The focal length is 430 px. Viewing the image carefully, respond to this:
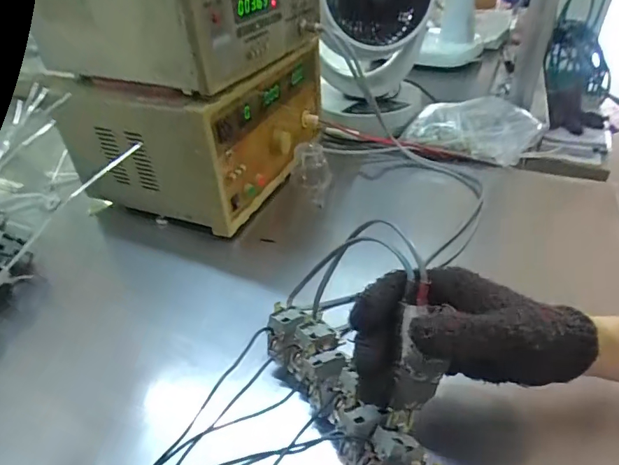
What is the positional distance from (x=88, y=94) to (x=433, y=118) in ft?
1.685

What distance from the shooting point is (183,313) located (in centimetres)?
47.7

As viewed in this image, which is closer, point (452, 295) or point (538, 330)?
point (538, 330)

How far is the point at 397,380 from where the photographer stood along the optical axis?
0.291 metres

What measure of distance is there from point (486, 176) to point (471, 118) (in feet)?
0.462

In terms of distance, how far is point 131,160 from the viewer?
547 millimetres

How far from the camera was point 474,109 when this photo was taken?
2.403ft

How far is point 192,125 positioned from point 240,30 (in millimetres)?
115

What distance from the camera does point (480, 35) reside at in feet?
3.723

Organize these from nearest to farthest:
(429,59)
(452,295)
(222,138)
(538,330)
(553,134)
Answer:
(538,330) < (452,295) < (222,138) < (553,134) < (429,59)

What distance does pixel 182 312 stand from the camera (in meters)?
0.477

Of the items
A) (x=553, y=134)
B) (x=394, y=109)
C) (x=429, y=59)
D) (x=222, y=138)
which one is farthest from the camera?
(x=429, y=59)

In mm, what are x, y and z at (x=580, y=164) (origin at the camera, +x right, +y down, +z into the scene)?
(540, -136, 862)

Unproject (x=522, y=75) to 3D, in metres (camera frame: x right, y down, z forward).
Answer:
(0.409, -0.301, 0.832)

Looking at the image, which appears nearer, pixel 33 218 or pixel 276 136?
pixel 276 136

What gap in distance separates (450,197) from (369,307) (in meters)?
0.447

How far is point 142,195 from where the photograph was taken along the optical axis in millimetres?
577

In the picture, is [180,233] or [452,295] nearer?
[452,295]

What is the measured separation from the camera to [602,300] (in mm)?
774

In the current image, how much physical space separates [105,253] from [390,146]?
44.5 centimetres

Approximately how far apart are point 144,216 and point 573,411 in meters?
0.541

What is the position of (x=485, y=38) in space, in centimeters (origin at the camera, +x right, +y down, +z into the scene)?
(48.3, -53.2, 118.8)

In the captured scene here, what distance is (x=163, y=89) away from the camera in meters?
0.483
